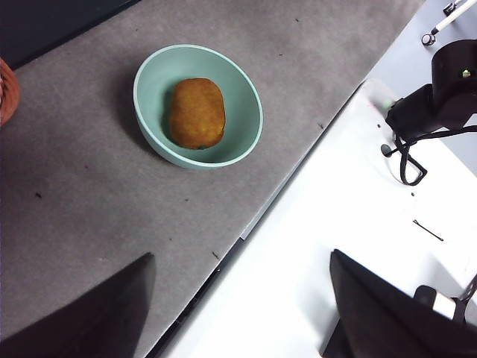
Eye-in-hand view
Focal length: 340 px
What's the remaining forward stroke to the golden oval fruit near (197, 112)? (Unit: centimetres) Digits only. 20.6
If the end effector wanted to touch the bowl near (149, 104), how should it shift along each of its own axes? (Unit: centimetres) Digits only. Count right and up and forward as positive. (-9.3, 2.3, 22.9)
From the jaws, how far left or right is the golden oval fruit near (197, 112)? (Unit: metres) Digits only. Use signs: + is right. -0.044
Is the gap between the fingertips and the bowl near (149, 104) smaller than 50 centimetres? Yes
